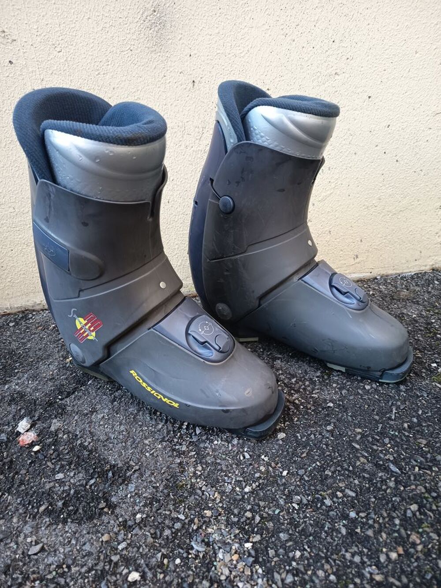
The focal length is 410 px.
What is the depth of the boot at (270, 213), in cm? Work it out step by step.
Edges: (245, 82), (332, 368)
True size: about 37.6 cm
Size in pixels = sqrt((332 - 245)^2 + (368 - 82)^2) = 299 px
Depth = focal length * true size / size in pixels = 410 * 37.6 / 299 = 51.6 cm
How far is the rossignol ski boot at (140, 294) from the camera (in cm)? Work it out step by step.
Edges: (52, 88), (202, 426)
True size: about 39.2 cm
Size in pixels = sqrt((202 - 52)^2 + (426 - 88)^2) = 370 px
Depth = focal length * true size / size in pixels = 410 * 39.2 / 370 = 43.4 cm
